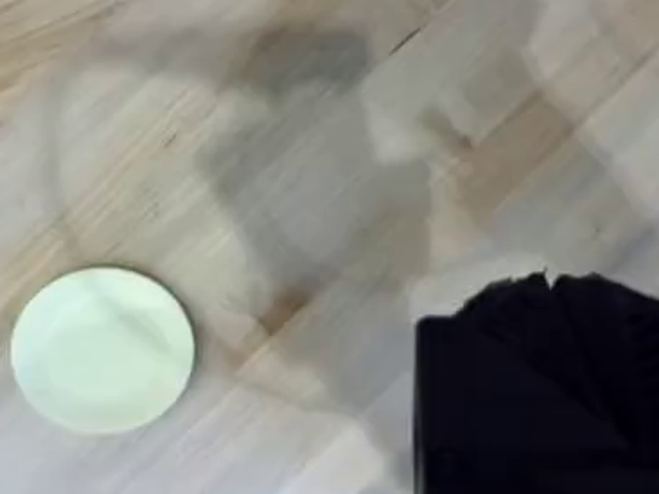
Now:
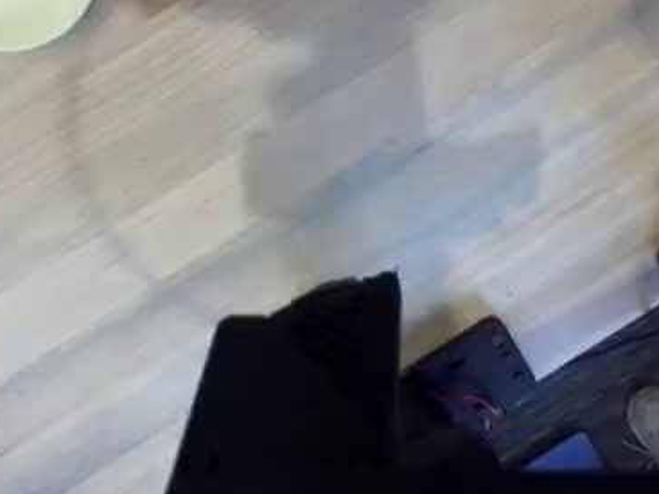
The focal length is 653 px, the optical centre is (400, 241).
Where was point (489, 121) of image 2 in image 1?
hidden
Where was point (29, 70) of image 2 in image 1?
[149, 435]
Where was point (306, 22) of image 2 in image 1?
[361, 336]
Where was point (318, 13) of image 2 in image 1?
[370, 327]
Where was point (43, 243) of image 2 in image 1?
out of view
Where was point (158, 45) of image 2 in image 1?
[248, 387]
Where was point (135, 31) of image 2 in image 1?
[228, 381]
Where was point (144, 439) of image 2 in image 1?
out of view
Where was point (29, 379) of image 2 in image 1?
out of view
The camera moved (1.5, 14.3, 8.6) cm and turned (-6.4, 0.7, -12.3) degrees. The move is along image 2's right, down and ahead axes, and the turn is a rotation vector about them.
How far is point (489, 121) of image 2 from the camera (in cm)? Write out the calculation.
Match in image 1: hidden, so can't triangulate
Depth ≈ 44.3 cm
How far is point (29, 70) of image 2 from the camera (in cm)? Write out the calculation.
Match in image 1: (149, 435)
Lens distortion: small
With the camera's turn undone = (149, 435) rotated by (6.4, -0.7, 12.3) degrees = (118, 302)
Disparity in y = 302 - 70 = 232 px
Pixels from centre = 302 - 241 = 61 px
Depth = (focal length * move down - pixels from centre * move ahead) / disparity = (653 * 14.3 - 61 * 8.6) / 232 = (9337.9 - 524.6) / 232 = 8813.3 / 232 = 38.0 cm
